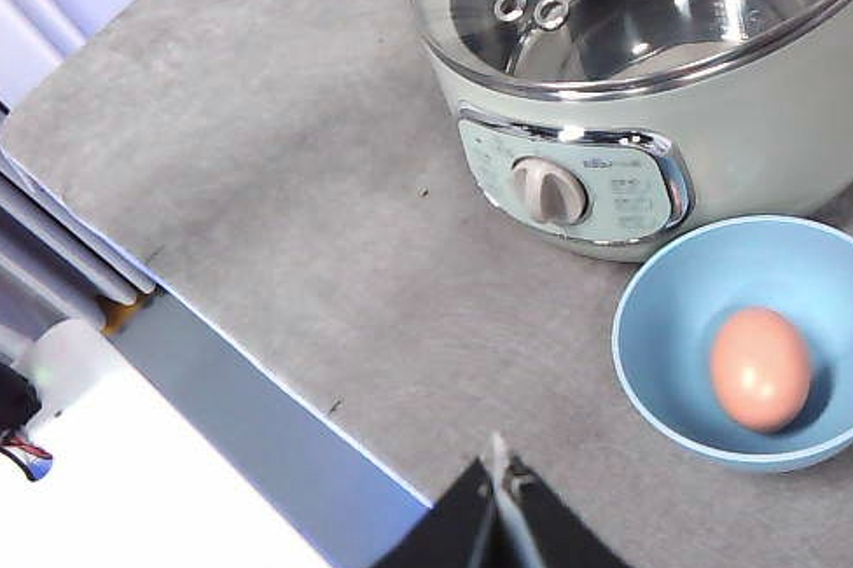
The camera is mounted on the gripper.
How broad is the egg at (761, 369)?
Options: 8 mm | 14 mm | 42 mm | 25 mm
42 mm

